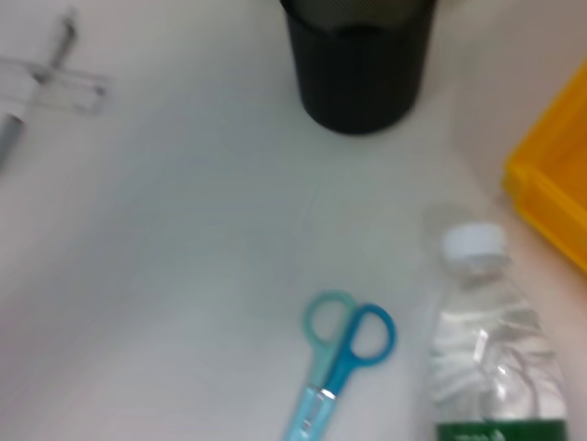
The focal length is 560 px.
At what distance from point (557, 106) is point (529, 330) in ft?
0.371

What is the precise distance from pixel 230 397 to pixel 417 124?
0.196 meters

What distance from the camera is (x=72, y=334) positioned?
0.334 m

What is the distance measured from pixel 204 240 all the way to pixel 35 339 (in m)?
0.113

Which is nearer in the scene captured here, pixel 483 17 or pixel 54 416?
pixel 54 416

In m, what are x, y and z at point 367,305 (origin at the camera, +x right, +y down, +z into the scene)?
(0.041, 0.048, 0.317)

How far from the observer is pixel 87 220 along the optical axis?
35.8cm

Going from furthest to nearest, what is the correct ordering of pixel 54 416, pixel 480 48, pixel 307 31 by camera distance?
1. pixel 480 48
2. pixel 54 416
3. pixel 307 31

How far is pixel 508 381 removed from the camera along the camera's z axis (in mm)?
276

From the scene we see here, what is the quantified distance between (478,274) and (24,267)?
0.884ft

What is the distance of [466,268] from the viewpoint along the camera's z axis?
0.313 m

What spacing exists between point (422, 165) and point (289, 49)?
0.400 ft

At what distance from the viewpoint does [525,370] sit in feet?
0.916

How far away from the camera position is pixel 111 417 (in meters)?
0.316

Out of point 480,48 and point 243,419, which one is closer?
point 243,419

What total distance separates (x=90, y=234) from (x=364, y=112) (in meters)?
0.183

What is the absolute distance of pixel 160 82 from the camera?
0.386 meters

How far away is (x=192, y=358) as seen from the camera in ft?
1.052

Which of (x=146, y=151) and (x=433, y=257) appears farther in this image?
(x=146, y=151)

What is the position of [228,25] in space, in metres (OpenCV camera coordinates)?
(-0.045, -0.135, 0.395)

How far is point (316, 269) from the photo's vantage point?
329 mm

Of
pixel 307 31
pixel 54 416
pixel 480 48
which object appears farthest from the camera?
pixel 480 48

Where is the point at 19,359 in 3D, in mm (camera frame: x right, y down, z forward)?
(-159, 80, 333)
